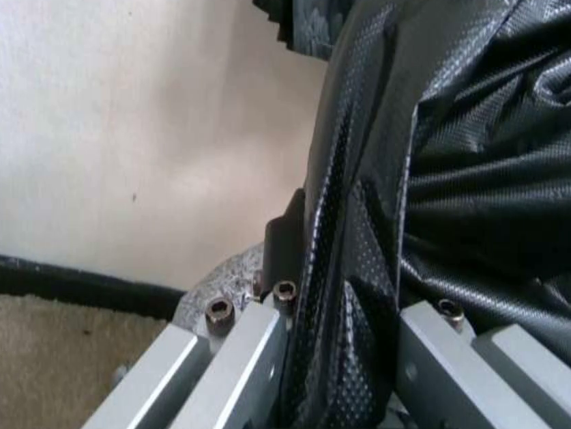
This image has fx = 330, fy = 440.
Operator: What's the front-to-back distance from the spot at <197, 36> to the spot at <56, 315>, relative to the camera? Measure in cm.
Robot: 15.5
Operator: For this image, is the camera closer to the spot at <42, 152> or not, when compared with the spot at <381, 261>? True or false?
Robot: False.
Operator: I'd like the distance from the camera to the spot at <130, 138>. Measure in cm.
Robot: 31.9
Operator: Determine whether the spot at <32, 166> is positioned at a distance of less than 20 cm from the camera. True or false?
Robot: False.
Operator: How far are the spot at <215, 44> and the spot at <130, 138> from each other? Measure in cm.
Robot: 11.2
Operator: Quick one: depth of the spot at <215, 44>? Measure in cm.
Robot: 28.4
